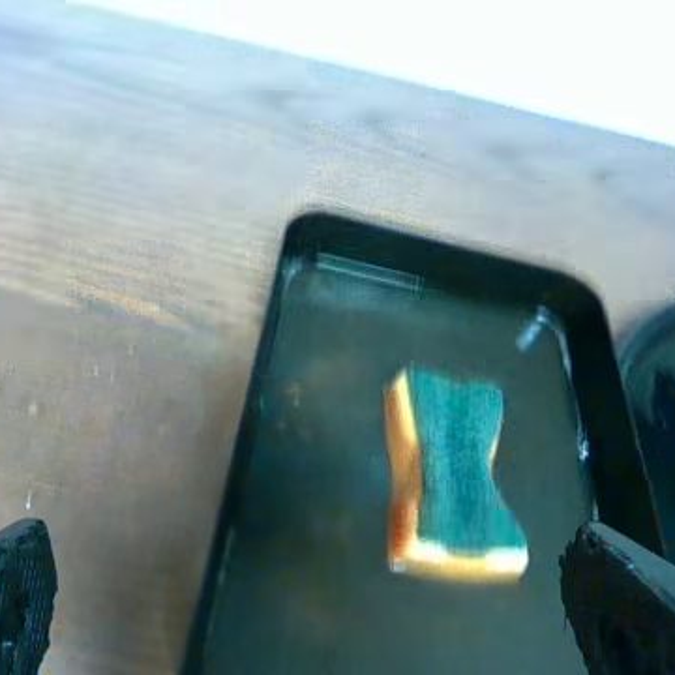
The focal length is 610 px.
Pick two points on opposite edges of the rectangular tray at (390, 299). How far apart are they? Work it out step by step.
Physical size: about 19.0 cm
Edges: (238, 440), (658, 539)
Apparent size = sqrt((658 - 238)^2 + (539 - 440)^2) = 432 px
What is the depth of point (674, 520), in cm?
30.2
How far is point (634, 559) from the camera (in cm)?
7.9
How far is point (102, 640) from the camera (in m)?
0.23
